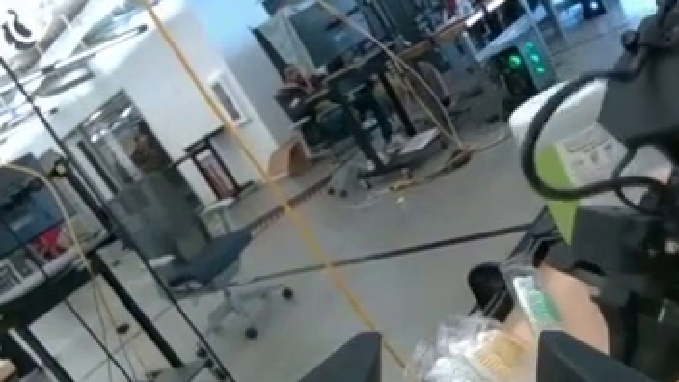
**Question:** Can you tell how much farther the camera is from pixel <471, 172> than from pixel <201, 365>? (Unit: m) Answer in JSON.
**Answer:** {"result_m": 0.86}

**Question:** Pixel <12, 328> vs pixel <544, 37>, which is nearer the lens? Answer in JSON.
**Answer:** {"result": "pixel <12, 328>"}

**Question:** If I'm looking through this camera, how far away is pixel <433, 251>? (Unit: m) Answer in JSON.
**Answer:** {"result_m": 3.33}

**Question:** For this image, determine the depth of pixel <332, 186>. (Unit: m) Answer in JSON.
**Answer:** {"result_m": 5.65}

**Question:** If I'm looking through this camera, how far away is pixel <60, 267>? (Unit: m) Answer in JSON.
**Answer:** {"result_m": 3.00}

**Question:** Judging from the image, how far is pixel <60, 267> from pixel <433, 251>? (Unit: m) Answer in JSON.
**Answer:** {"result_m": 1.82}

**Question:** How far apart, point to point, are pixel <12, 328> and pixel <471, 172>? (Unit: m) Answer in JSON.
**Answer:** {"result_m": 2.80}

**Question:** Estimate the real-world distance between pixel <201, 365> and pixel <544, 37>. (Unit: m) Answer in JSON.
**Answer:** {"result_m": 3.77}

